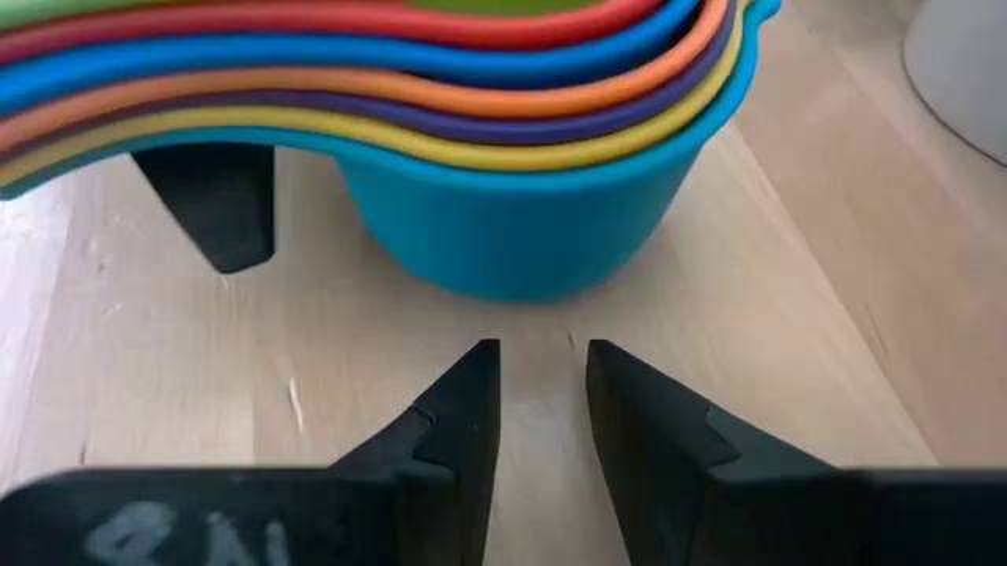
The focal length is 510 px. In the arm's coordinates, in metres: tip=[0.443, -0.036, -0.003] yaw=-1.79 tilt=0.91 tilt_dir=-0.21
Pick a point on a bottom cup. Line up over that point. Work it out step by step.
Bottom cup: pixel (520, 236)
Going straight down, the gripper lands at: (547, 381)
Offset right in the image: about -0.008 m
Offset up in the image: about 0.012 m
Image right, in the arm's axes = (cos(yaw), sin(yaw)) = (cos(-1.79), sin(-1.79)) = (-0.217, -0.976)
Image up, in the arm's axes = (-sin(yaw), cos(yaw)) = (0.976, -0.217)
Move = offset right * image right + offset up * image up = -0.008 * (-0.217, -0.976) + 0.012 * (0.976, -0.217) = (0.013, 0.005) m
Target = tip + move = (0.443, -0.036) + (0.013, 0.005) = (0.456, -0.031) m
Distance to move = sqrt(0.013^2 + 0.005^2) = 0.014 m
Lined up before the move (within 0.02 m)? 0.014 < 0.02, so yes
